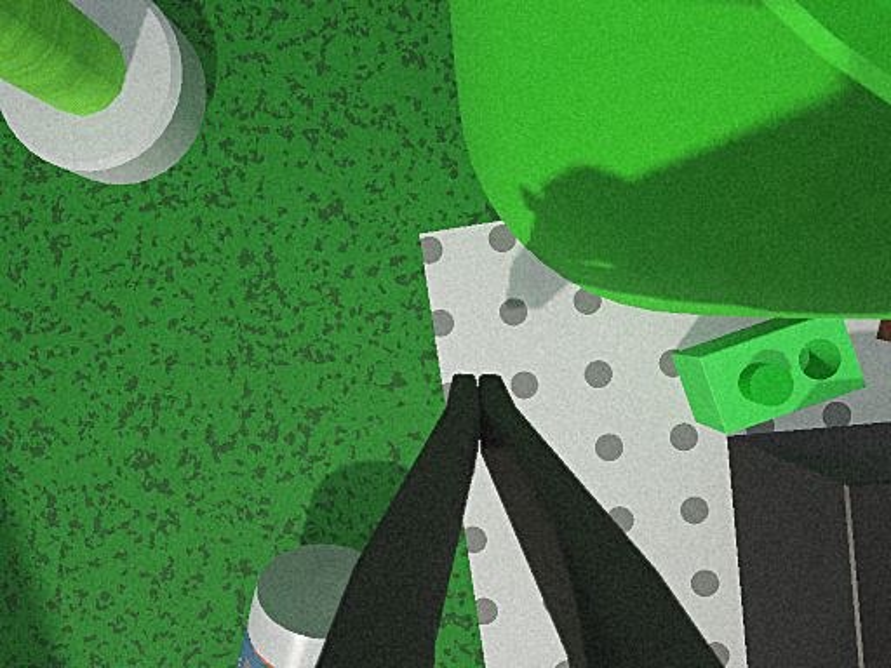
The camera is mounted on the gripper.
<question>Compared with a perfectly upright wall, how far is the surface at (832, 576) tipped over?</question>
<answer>Around 0°.</answer>
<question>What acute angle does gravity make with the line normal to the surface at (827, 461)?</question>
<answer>Around 90°.</answer>
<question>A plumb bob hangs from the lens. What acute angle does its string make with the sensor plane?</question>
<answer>Around 88°.</answer>
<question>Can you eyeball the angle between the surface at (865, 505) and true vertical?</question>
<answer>Around 90°.</answer>
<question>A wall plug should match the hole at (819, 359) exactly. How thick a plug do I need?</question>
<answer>Around 2 cm.</answer>
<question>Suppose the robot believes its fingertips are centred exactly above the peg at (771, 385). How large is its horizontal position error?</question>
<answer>Around 12 cm.</answer>
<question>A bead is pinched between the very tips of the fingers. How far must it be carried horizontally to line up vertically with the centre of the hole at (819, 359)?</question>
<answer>Around 15 cm.</answer>
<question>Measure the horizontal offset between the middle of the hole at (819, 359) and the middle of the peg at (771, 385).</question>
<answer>Around 3 cm.</answer>
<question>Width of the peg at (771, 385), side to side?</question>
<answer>Around 2 cm.</answer>
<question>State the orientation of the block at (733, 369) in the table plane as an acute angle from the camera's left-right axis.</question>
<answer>Around 20°.</answer>
